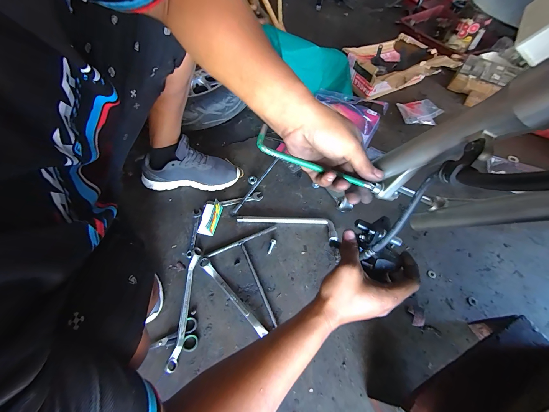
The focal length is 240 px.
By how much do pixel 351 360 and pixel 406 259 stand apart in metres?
0.285

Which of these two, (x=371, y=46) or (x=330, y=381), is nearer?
(x=330, y=381)

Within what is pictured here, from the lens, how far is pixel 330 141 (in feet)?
0.866

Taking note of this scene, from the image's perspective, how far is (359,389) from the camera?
44.5 cm

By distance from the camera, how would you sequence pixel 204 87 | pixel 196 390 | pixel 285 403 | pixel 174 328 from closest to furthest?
pixel 196 390, pixel 285 403, pixel 174 328, pixel 204 87

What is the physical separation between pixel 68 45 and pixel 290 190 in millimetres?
564

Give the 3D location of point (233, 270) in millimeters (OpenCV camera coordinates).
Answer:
(-99, 155, 564)

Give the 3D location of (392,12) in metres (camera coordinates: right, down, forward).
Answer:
(0.619, -1.019, 1.240)

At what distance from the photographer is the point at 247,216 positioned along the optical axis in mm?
634

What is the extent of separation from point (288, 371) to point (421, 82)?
115.1 cm

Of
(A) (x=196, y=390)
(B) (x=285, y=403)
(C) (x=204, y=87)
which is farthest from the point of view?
(C) (x=204, y=87)

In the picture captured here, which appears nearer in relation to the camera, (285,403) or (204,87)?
(285,403)

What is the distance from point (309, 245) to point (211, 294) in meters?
0.261

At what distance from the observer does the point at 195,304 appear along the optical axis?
0.522 m

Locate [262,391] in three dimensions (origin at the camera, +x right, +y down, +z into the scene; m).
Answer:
(-0.012, 0.192, 0.245)

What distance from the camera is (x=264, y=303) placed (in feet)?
1.723

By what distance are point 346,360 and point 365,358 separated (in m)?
0.041

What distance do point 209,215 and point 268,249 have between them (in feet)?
0.640

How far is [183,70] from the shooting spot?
0.486 metres

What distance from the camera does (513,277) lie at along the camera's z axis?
567 millimetres

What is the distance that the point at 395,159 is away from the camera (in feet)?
0.905

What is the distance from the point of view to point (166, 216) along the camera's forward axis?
64.5 centimetres
